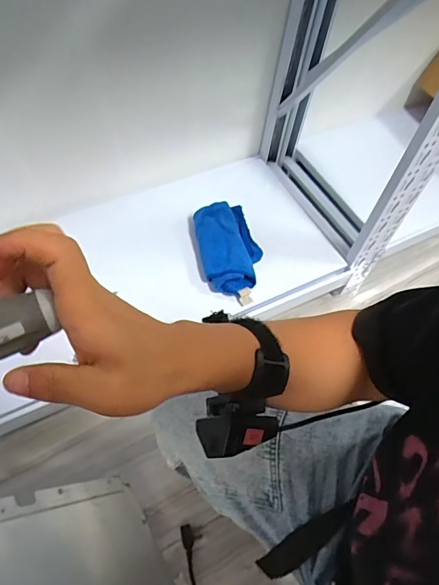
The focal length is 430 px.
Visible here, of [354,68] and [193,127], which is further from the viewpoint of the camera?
[193,127]

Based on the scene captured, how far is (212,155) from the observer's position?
44.80 inches

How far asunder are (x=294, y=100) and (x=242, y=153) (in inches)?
8.98

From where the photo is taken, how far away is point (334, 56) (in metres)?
0.804

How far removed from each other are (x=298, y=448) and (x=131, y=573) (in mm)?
337

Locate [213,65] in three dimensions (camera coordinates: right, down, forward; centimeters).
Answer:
(-1.2, -45.4, 86.6)

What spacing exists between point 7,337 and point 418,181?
30.82 inches

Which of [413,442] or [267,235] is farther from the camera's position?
[267,235]

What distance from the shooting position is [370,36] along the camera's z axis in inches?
29.79

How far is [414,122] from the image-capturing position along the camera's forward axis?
4.023ft

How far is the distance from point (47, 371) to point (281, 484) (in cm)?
37.7

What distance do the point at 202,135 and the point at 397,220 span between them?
506 mm

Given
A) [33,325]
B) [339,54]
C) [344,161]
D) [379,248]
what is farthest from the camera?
[344,161]

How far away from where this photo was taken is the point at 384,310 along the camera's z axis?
38.1cm

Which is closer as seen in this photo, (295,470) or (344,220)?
(295,470)

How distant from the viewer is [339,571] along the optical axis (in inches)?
17.71

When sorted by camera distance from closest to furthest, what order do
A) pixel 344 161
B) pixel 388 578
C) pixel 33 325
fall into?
1. pixel 33 325
2. pixel 388 578
3. pixel 344 161

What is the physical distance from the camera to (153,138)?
1.068 meters

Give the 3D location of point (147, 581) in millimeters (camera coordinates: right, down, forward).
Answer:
(-108, 430, 638)

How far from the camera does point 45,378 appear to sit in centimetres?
22.8

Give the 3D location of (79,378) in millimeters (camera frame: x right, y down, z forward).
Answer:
(-74, 46, 227)

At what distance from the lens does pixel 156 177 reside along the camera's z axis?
1159 millimetres

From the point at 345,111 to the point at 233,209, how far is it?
15.94 inches
